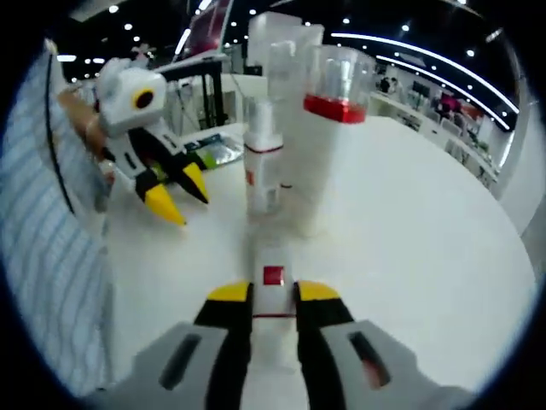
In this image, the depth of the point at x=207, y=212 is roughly 202 millimetres.
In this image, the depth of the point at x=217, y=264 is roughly 156 millimetres.
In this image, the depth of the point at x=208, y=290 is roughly 136 millimetres.
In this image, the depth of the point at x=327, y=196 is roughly 137 millimetres.
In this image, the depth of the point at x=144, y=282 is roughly 130 millimetres.
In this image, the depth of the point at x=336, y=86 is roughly 88 millimetres.
